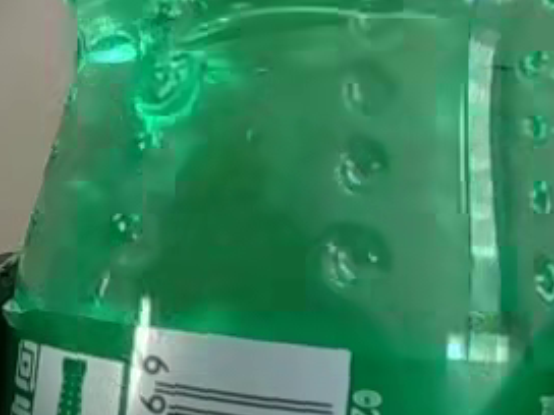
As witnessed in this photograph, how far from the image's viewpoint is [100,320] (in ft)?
0.209

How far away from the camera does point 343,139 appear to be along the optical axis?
6.7 centimetres

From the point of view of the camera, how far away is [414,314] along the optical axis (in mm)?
63

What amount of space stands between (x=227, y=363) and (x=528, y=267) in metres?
0.027

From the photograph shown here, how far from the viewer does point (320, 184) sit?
0.066 meters

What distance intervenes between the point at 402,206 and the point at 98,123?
2.8 centimetres

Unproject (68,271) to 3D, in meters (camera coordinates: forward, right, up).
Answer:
(0.067, -0.018, -0.005)

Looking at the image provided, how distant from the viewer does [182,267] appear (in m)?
0.064

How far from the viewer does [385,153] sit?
2.64 inches

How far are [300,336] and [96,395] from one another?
0.055 feet

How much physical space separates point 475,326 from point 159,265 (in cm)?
2.5

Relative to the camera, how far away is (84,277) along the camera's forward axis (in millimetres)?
66

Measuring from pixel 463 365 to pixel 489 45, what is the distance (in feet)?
0.090

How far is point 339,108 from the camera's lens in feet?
0.223

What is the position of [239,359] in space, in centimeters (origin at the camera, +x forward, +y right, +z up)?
(6.0, -0.3, -1.1)

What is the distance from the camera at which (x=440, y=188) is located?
67 mm

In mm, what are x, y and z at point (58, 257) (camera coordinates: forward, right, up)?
(68, -19, -4)

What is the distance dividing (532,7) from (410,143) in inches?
0.72
